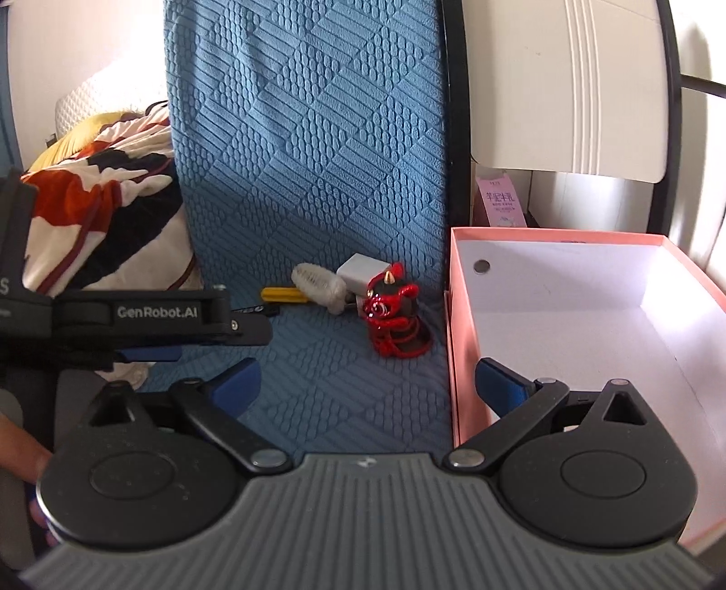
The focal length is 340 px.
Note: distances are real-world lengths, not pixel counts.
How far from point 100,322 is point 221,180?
1.108 feet

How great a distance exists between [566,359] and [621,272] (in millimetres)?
164

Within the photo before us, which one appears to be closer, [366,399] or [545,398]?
[545,398]

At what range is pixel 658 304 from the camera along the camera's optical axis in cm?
32.8

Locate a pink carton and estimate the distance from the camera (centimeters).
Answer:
[499, 202], 119.9 centimeters

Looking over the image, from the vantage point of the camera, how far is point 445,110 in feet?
1.061

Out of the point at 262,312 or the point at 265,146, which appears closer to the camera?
the point at 265,146

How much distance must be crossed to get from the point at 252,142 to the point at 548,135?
0.359 metres

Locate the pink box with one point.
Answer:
[458,345]

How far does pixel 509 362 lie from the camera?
1.106 ft

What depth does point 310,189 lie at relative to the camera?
39.8cm

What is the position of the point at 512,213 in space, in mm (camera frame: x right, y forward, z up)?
(548, 1181, 279)

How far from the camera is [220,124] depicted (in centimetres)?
35.8

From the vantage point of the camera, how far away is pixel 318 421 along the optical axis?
0.296 metres

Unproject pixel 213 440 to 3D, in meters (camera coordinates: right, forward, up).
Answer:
(-0.034, 0.061, -0.033)

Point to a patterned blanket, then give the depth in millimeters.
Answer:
[109, 200], 327 millimeters

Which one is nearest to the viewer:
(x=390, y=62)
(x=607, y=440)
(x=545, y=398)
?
(x=607, y=440)

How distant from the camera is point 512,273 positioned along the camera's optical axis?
38.4 cm

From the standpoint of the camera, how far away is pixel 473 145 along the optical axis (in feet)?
1.117

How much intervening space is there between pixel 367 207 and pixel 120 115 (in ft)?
4.844
